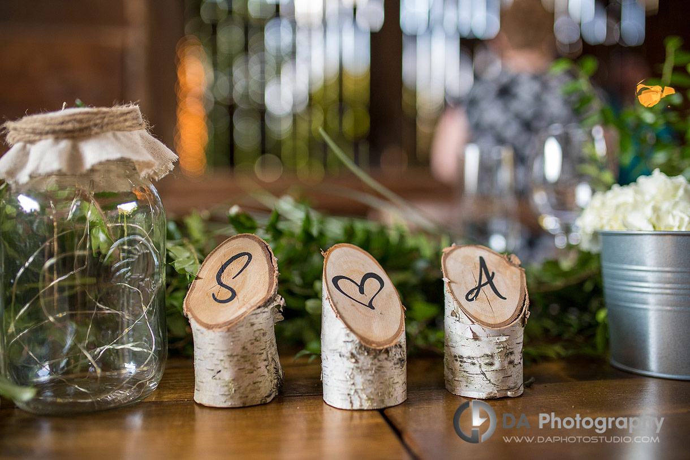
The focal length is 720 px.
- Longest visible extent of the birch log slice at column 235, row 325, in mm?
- Roughly 129mm.
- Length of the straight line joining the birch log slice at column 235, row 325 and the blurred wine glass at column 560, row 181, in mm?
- Roughly 483mm.
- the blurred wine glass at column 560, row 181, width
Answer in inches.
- Roughly 2.7in.
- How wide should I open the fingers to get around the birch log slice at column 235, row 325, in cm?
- Roughly 6.7cm.
